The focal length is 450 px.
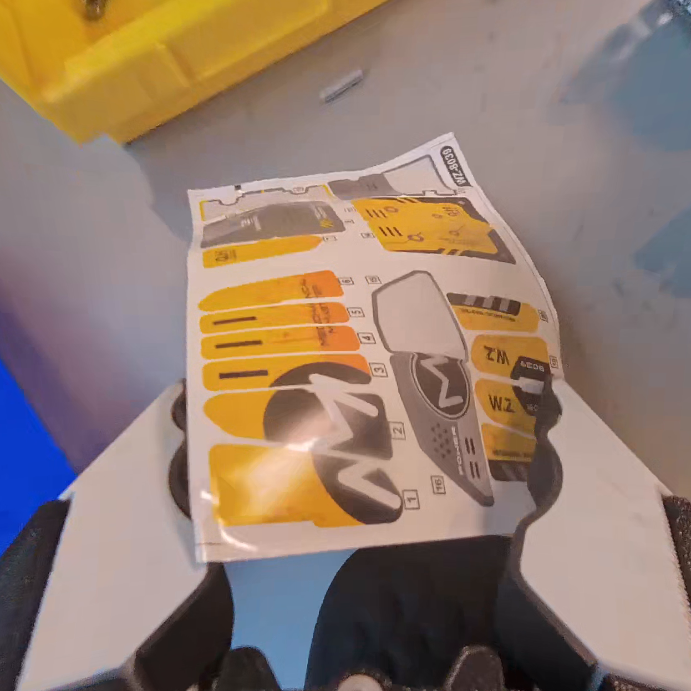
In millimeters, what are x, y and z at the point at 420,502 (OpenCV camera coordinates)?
(17, 35, 92)

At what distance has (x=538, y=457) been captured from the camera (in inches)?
3.81

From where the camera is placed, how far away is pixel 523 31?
238 millimetres

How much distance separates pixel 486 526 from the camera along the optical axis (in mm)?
95

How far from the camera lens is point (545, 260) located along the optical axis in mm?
201

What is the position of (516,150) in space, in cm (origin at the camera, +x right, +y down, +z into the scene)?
(8.1, -8.6, 22.0)

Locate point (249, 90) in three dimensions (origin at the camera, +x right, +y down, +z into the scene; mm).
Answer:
(-49, -131, 271)

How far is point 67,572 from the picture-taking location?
2.71 inches

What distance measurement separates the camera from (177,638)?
2.31 inches

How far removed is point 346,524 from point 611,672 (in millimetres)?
49

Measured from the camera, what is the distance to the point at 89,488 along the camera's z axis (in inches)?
3.44

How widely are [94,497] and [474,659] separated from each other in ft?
0.243

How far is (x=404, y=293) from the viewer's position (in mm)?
136

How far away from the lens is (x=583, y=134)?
0.214 meters
